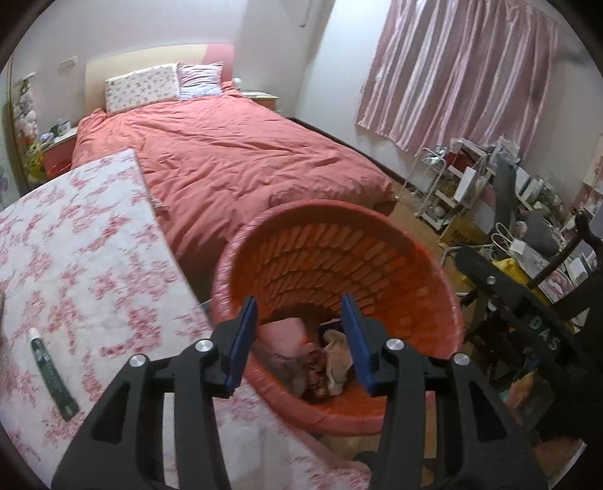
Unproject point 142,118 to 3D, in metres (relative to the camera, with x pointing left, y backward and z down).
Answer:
(1.061, -1.107, -0.863)

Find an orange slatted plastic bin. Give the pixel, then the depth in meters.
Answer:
(377, 241), 0.314 meters

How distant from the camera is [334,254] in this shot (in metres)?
0.346

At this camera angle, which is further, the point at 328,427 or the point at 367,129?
the point at 367,129

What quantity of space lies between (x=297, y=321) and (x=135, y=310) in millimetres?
272

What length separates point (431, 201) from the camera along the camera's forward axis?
1700 millimetres

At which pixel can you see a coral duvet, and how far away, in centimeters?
(234, 158), 84.0 centimeters

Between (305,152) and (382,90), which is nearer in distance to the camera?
(305,152)

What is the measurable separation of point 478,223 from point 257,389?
5.998 ft

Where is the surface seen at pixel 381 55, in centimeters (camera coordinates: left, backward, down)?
(-79.3, -159.9, -188.3)

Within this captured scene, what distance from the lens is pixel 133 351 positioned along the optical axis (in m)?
0.117

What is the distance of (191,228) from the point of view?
535mm

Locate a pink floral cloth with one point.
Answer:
(94, 264)

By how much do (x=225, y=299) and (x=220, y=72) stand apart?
2.314 metres

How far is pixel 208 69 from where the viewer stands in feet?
4.967

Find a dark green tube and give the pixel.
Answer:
(51,373)

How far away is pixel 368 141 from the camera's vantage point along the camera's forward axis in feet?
7.296

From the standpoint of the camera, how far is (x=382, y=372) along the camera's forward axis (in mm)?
66

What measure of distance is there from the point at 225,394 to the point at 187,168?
84.1 centimetres

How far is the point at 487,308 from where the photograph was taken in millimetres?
638
